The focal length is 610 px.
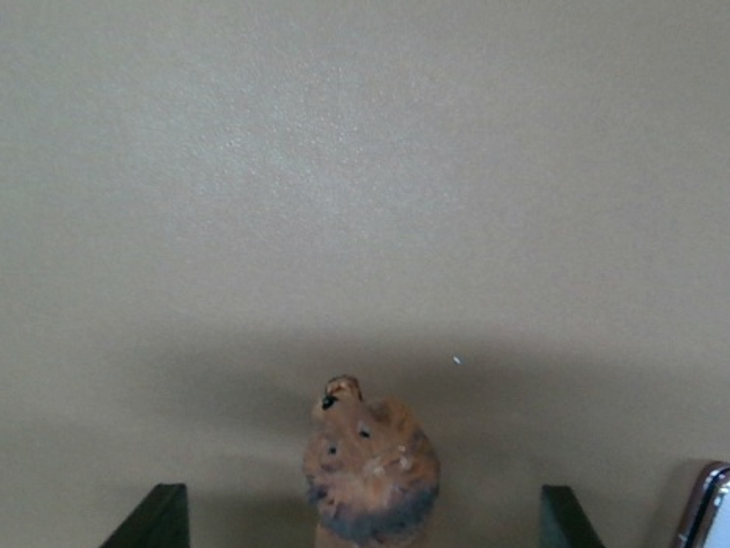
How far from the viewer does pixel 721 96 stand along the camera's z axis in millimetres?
198

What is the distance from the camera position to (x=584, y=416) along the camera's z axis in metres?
0.205

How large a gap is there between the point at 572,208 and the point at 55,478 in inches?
7.78

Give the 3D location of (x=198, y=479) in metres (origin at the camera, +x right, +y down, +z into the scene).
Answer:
(-0.056, 0.070, 0.210)

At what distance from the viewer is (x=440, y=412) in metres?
0.207

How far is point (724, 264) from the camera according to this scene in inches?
7.89

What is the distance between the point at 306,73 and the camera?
0.204 m

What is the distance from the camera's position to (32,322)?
8.28 inches

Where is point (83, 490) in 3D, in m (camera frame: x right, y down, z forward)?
(-0.095, 0.074, 0.212)

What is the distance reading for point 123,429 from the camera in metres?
0.211

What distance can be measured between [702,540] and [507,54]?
176mm

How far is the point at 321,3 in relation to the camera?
0.667ft

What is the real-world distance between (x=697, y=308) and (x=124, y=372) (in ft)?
0.644

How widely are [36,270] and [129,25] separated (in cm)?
8.7

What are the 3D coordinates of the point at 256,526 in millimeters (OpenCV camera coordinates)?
(-37, 86, 211)

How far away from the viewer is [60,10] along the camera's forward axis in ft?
0.677

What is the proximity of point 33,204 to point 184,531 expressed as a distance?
12.2 cm

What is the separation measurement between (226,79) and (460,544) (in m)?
0.177
